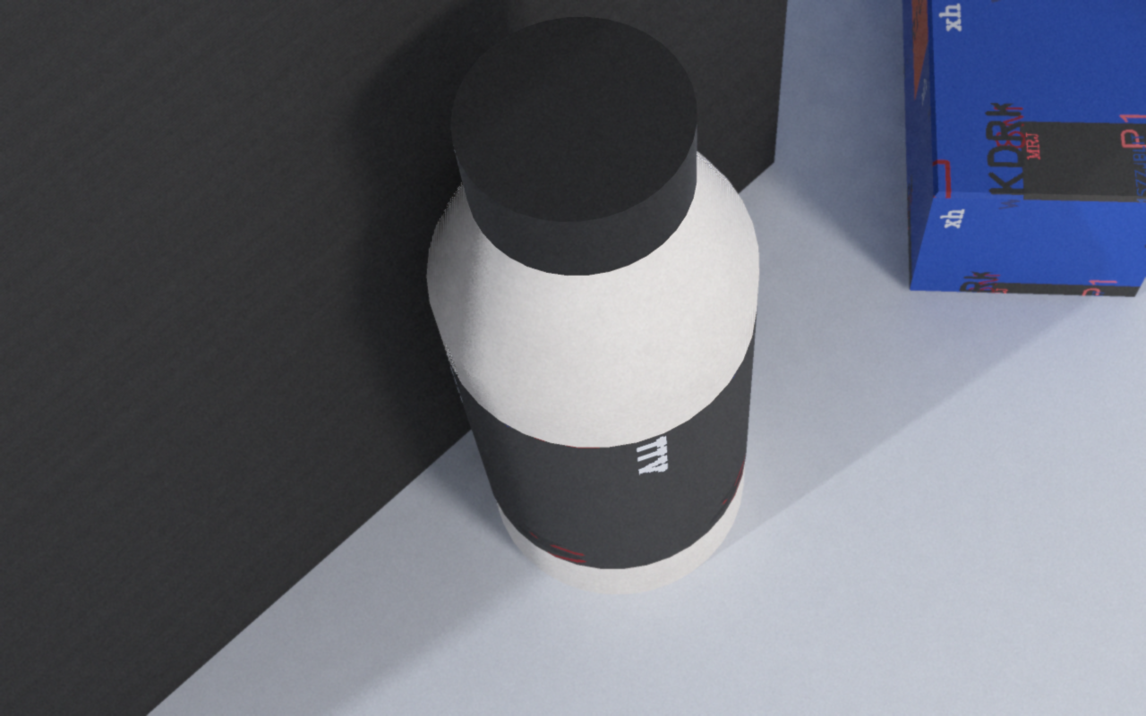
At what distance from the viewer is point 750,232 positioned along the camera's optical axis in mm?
216

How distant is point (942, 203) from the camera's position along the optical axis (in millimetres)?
273

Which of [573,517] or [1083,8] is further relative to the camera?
[1083,8]

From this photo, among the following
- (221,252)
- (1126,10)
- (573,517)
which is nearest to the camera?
(221,252)

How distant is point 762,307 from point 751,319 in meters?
0.088

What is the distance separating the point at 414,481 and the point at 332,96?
114mm

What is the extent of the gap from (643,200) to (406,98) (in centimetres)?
4.5

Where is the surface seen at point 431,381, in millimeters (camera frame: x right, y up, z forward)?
(-25, -4, 270)

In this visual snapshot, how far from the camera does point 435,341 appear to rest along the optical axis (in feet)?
0.857

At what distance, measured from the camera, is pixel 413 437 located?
0.919 ft

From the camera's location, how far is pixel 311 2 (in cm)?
18.0

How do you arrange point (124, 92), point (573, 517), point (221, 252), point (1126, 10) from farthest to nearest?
point (1126, 10), point (573, 517), point (221, 252), point (124, 92)

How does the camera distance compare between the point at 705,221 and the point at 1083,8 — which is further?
the point at 1083,8

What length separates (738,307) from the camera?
21.0cm

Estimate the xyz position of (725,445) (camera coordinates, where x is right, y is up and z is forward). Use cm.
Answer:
(2.4, -1.4, 24.1)

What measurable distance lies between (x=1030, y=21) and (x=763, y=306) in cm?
7.3

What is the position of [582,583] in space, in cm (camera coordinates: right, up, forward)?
(0.2, -4.1, 27.7)

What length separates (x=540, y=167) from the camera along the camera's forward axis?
182 millimetres

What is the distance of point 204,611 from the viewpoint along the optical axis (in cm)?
26.6

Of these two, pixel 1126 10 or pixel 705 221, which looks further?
pixel 1126 10

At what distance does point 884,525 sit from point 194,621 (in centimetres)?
12.5

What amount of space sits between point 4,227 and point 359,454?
10.9 centimetres

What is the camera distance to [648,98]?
0.609 feet
